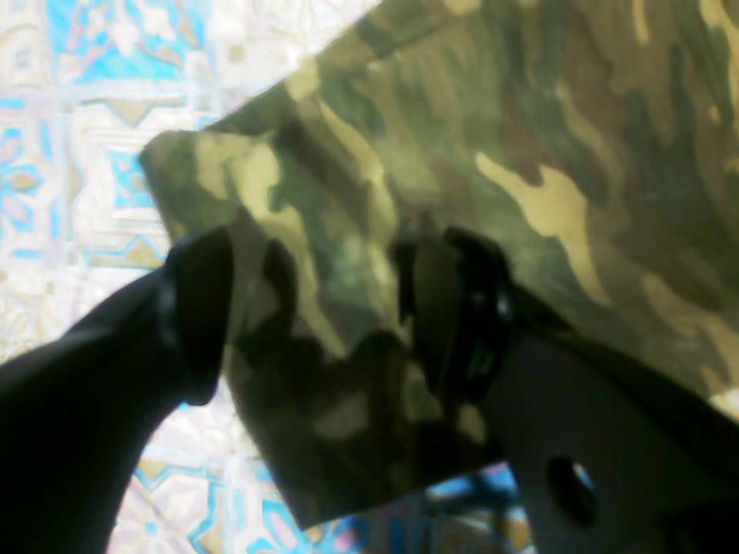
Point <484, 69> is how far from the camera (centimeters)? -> 17.4 cm.
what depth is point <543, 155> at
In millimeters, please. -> 171 mm.
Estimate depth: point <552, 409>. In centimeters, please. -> 7.4 cm.
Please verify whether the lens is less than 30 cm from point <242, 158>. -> Yes.
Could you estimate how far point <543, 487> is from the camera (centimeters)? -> 7.7 cm.
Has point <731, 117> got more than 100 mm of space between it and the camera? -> Yes.
